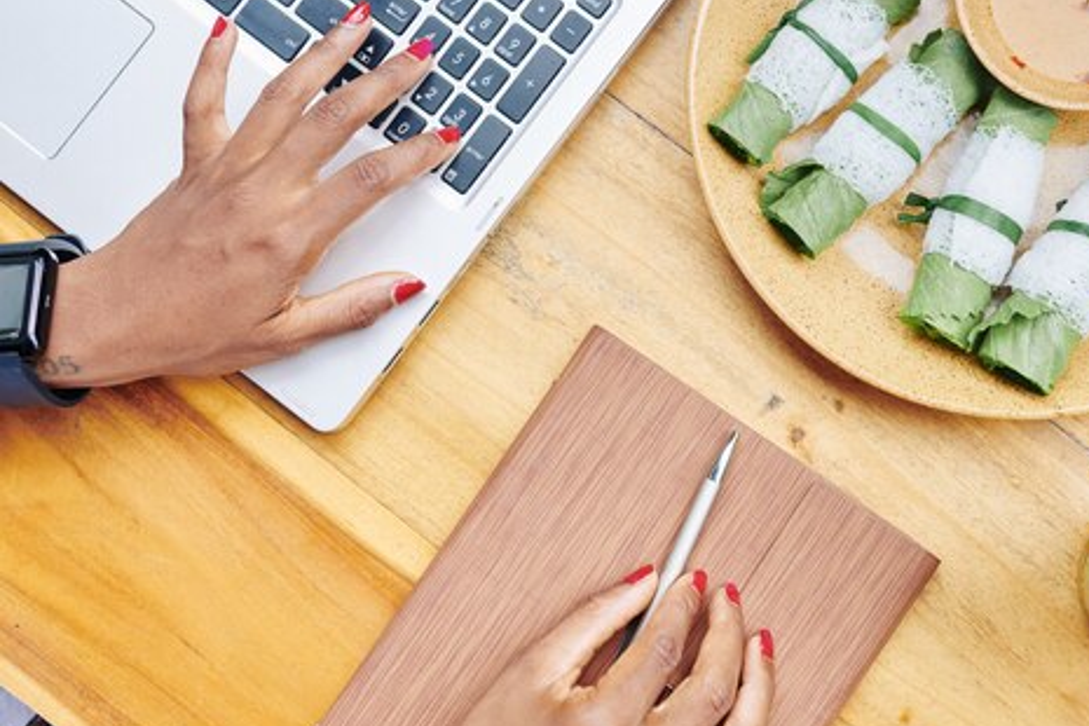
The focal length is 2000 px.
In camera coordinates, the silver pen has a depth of seventy-eight centimetres.
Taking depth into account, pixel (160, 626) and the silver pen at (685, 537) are twenty-one centimetres apart.
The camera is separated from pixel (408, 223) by seventy-seven centimetres.
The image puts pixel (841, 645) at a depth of seventy-eight centimetres.
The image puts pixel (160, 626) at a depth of seventy-nine centimetres.
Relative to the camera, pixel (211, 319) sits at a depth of seventy-seven centimetres.
